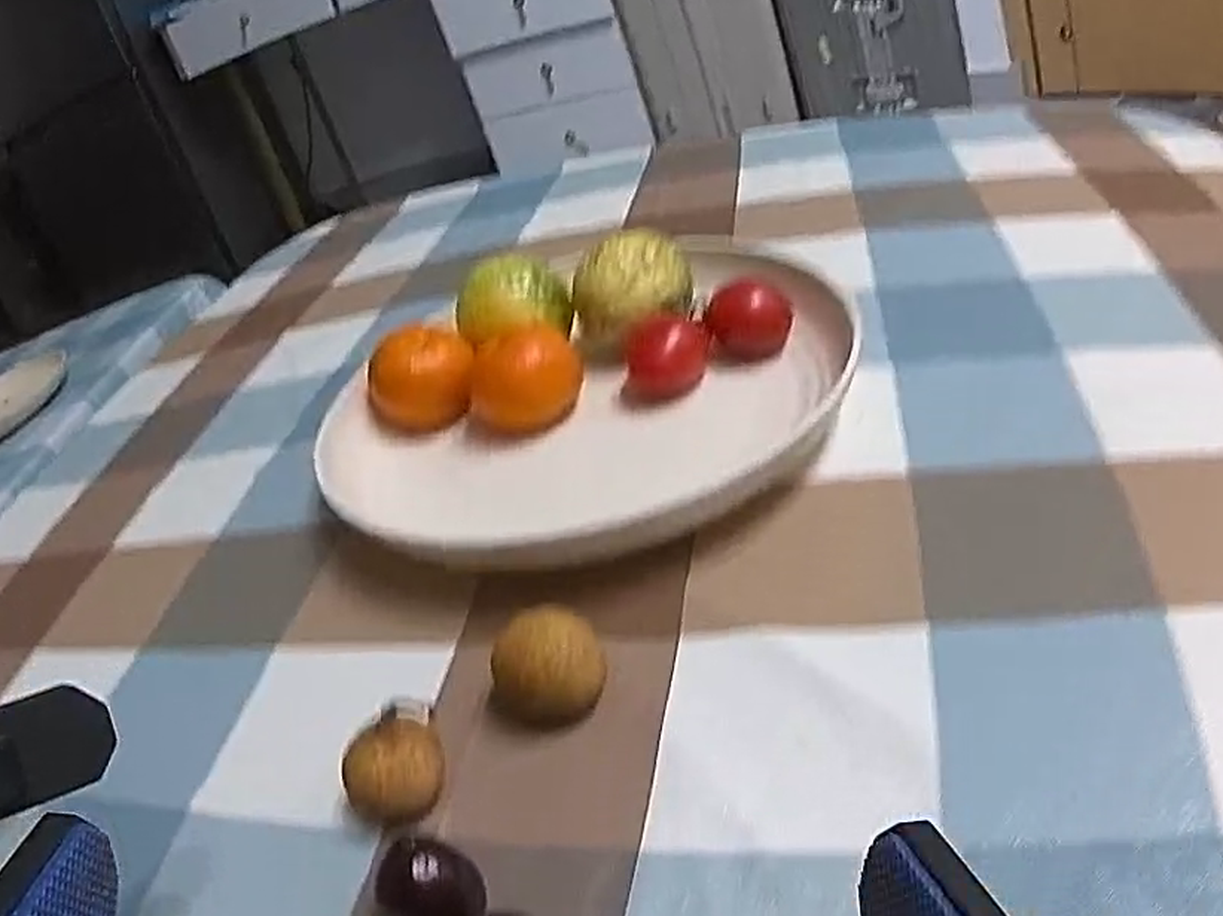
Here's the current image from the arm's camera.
How wide is the orange at (x=530, y=372), so I know how far to open the claw, in millimetres? Return JSON.
Answer: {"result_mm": 40}
What's the straight distance from the plate at (x=621, y=481) over to the orange at (x=530, y=372), in millimetres? Return JSON.
Answer: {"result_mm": 56}
